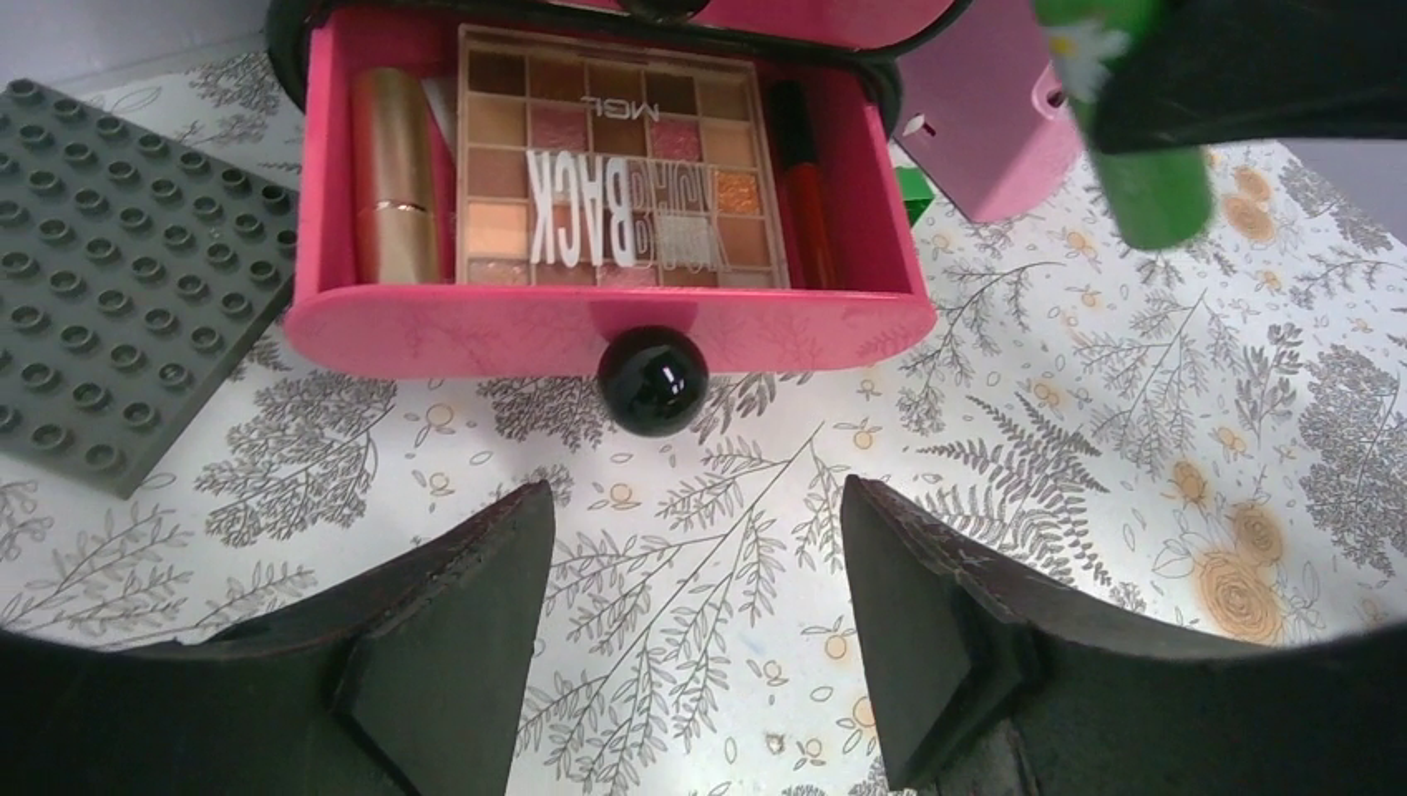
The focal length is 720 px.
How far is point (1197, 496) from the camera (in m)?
0.341
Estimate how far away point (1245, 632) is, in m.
0.312
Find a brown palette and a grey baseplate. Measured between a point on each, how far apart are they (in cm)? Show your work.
Brown palette: pixel (618, 198), depth ≈ 22.1 cm
Grey baseplate: pixel (148, 236), depth ≈ 25.5 cm
Difference in the image plane ≈ 17.4 cm
Depth difference = 25.5 - 22.1 = 3.4 cm
Straight-line distance = sqrt(difference in the image plane^2 + depth difference^2) = sqrt(17.4^2 + 3.4^2) = 17.7 cm
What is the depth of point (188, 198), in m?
0.265
